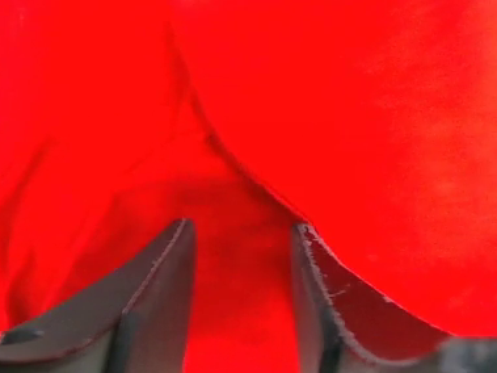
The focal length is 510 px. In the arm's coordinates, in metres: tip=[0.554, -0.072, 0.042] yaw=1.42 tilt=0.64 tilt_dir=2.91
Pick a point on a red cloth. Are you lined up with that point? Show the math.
Red cloth: pixel (408, 33)
Where the gripper would land if lowered vertically: (239, 209)
Error right in the image ~ 0.051 m
Error up in the image ~ 0.056 m
Image right, in the arm's axes = (cos(yaw), sin(yaw)) = (cos(1.42), sin(1.42)) = (0.150, 0.989)
Image up, in the arm's axes = (-sin(yaw), cos(yaw)) = (-0.989, 0.150)
Move = error right * image right + error up * image up = 0.051 * (0.150, 0.989) + 0.056 * (-0.989, 0.150) = (-0.048, 0.059) m
New position = tip + move = (0.554, -0.072) + (-0.048, 0.059) = (0.506, -0.013) m
Length of the move = sqrt((-0.048)**2 + 0.059**2) = 0.076 m
Lined up (within 0.02 m)? 0.076 >= 0.02, so no
